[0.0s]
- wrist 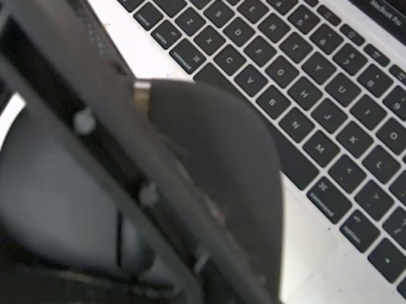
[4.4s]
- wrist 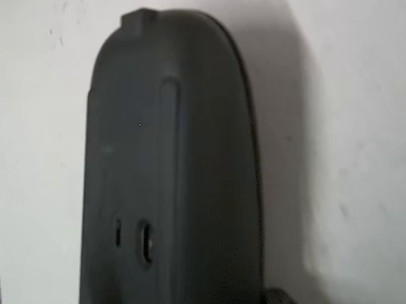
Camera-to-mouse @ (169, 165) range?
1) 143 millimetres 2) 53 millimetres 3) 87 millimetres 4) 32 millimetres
3
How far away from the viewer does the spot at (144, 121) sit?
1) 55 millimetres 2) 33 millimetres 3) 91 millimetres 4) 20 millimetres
3
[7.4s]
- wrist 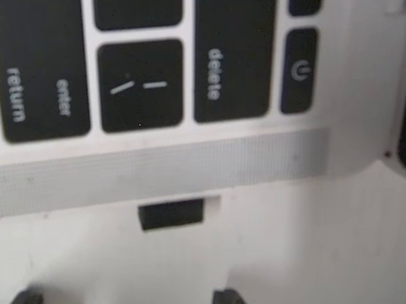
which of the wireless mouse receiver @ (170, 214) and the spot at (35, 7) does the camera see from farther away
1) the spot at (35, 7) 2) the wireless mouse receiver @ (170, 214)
2
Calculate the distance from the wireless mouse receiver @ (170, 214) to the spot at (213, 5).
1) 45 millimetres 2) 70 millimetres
1
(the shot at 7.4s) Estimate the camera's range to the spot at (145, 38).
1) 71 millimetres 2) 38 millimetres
1
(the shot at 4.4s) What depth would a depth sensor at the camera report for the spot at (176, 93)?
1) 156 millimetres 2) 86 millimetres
2
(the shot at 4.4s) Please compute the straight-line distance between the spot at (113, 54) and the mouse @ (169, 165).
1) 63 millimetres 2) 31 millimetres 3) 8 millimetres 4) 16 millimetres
2
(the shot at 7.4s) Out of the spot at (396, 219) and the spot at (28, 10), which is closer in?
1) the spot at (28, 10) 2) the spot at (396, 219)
1
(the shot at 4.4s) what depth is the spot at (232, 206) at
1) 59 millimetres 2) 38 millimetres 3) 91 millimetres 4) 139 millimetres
3
